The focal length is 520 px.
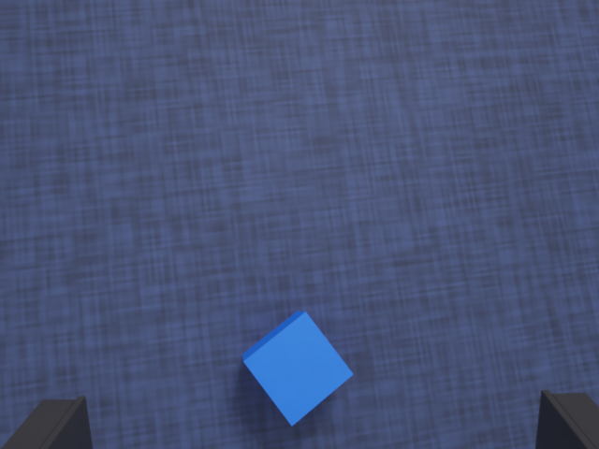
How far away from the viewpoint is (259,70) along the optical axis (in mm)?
287

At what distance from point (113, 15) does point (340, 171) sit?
14.9 cm

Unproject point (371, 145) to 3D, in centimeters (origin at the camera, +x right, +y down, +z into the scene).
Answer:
(4.0, -4.4, 28.8)

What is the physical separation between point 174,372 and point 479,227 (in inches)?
7.05

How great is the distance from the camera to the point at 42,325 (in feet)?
0.832

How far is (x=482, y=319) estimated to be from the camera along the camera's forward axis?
0.280m

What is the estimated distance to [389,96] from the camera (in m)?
0.294

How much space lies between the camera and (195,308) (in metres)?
0.263

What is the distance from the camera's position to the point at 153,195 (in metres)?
0.270

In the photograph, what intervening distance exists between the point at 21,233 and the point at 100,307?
0.054m

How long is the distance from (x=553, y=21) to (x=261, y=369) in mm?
266

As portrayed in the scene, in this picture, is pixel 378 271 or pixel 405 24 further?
pixel 405 24

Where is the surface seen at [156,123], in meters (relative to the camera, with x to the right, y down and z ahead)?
(-0.076, -0.054, 0.276)

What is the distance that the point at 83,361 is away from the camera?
25.3 cm

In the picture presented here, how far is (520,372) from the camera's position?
0.278 metres

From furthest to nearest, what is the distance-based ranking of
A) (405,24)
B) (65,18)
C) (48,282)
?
1. (405,24)
2. (65,18)
3. (48,282)

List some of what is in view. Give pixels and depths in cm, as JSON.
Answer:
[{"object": "cube", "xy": [297, 366], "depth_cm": 23.1}]

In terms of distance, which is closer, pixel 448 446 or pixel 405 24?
pixel 448 446
